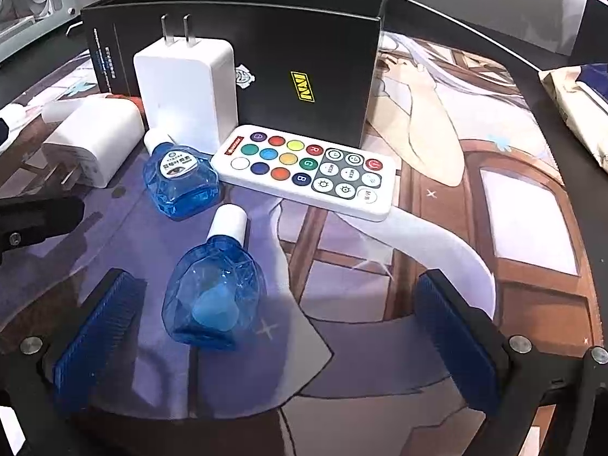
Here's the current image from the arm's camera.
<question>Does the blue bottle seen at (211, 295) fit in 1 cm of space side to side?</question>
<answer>no</answer>
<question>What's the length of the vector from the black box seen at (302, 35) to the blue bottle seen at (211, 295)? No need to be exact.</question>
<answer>about 11 cm</answer>
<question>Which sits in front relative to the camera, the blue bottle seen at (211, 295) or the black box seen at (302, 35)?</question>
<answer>the blue bottle</answer>
